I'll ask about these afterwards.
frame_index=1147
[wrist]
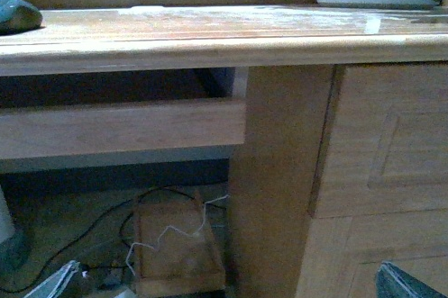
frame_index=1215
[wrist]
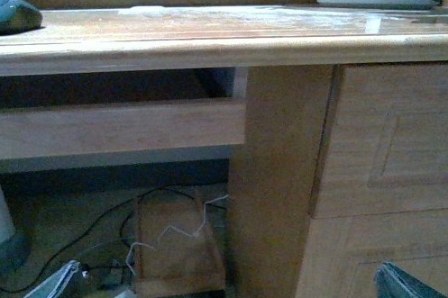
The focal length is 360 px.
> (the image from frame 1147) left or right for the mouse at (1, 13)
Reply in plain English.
Left, judging by the image.
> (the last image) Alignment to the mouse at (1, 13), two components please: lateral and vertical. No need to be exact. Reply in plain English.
Slide 22cm left and 5cm up.
